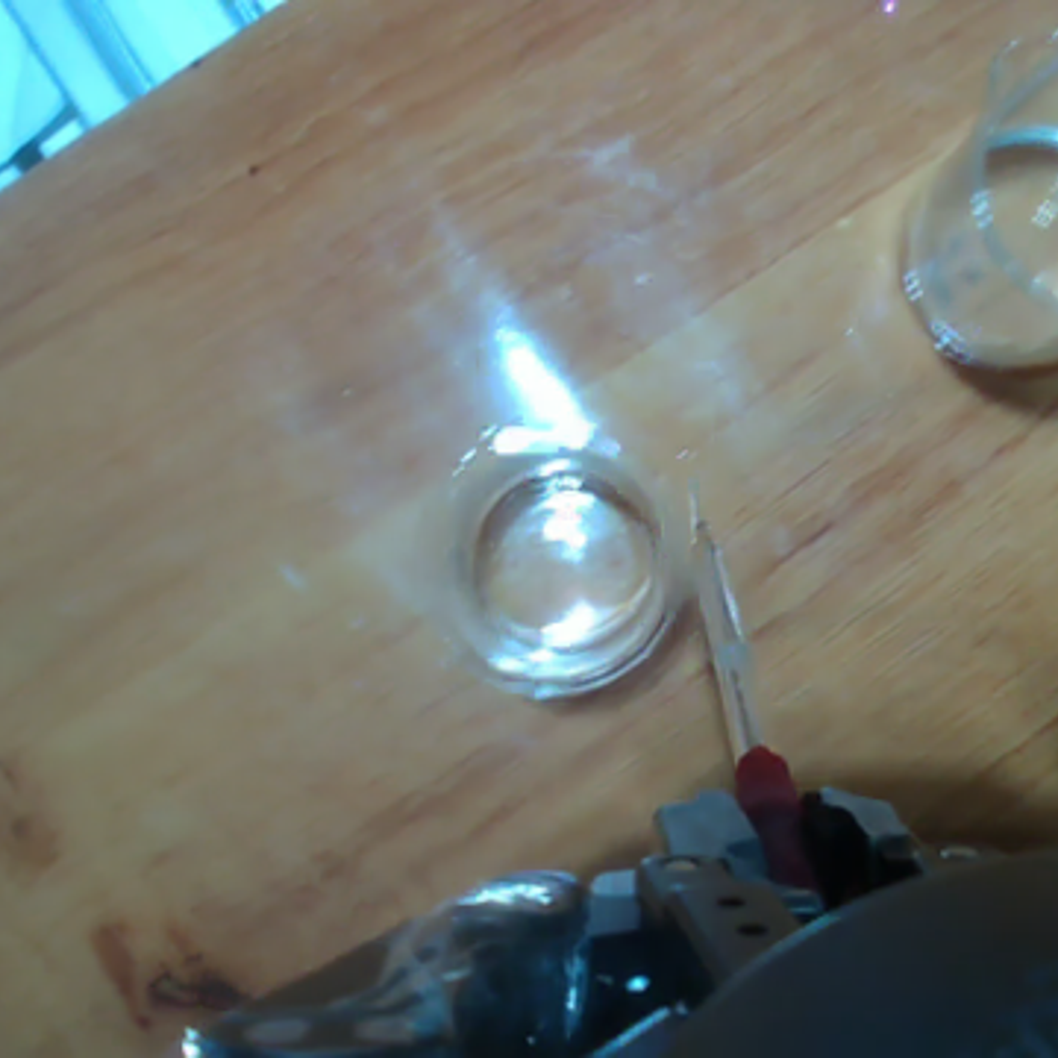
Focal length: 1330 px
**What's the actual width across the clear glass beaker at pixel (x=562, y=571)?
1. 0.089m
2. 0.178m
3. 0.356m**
1. 0.089m

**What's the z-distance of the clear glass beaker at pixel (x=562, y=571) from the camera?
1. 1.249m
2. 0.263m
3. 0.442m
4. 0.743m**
3. 0.442m

